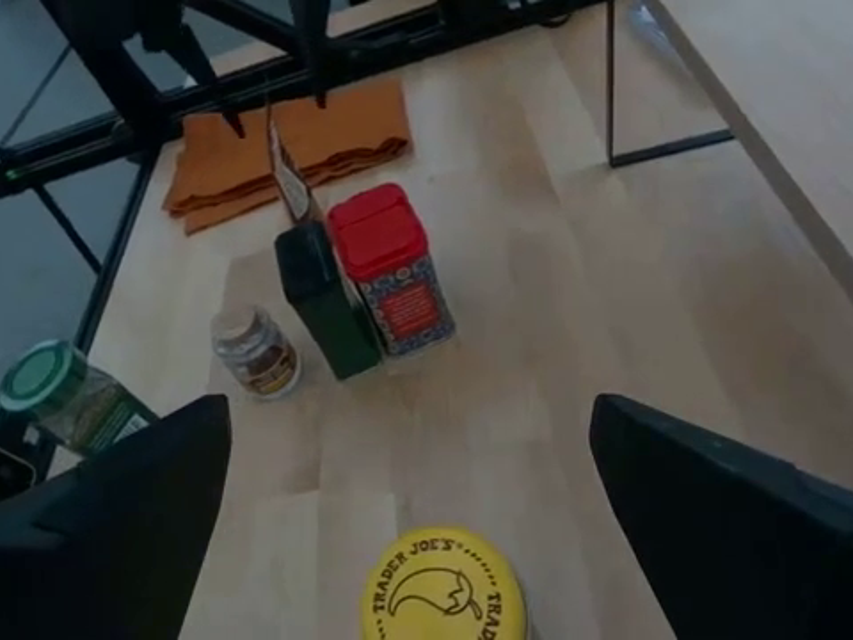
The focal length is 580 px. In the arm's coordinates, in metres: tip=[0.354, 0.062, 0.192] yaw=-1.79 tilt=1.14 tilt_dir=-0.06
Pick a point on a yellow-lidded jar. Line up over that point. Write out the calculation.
Yellow-lidded jar: pixel (436, 584)
Spot straight below the gripper: (482, 575)
Gap right in the picture ≈ -0.014 m
Gap up in the picture ≈ -0.001 m
Picture right, in the arm's axes = (cos(yaw), sin(yaw)) = (cos(-1.79), sin(-1.79)) = (-0.217, -0.976)
Picture up, in the arm's axes = (-sin(yaw), cos(yaw)) = (0.976, -0.217)
Move = gap right × picture right + gap up × picture up = -0.014 × (-0.217, -0.976) + (-0.001) × (0.976, -0.217) = (0.002, 0.014) m
Goal = tip + move = (0.354, 0.062) + (0.002, 0.014) = (0.356, 0.076) m
Length of the move = √(0.002² + 0.014²) = 0.014 m
Lined up before the move (within 0.02 m)? 0.014 < 0.02, so yes
